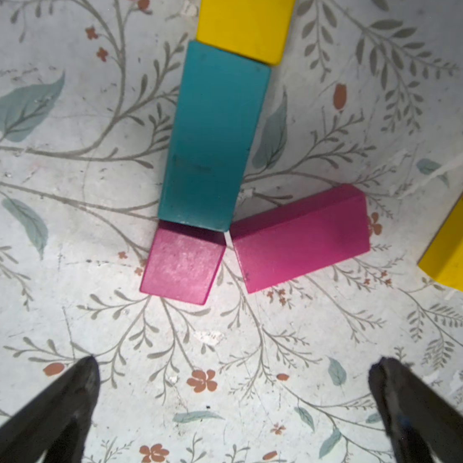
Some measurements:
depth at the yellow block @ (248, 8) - 9.0 cm
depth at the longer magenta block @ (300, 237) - 12.3 cm
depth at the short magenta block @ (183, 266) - 11.7 cm
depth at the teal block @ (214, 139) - 10.1 cm
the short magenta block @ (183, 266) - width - 2.9 cm
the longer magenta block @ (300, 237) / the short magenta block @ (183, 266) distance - 5.1 cm
